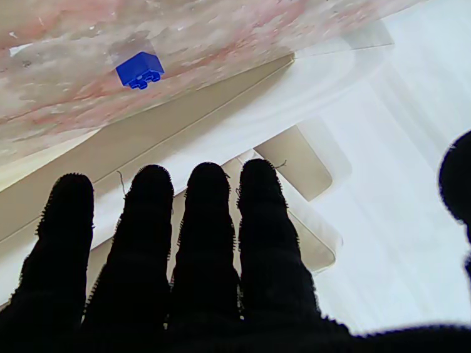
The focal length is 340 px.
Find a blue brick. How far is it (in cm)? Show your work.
Location: (139, 72)
Edge pixels: (121, 82), (159, 60)
Span in the image = sqrt((159 - 121)**2 + (82 - 60)**2) = 44 px
Physical span ~ 4.1 cm
Distance from the camera = focal length * physical span / span in the image = 340 * 4.1 / 44 = 31.7 cm
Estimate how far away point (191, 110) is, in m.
0.55
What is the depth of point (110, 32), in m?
0.25
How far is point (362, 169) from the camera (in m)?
0.60
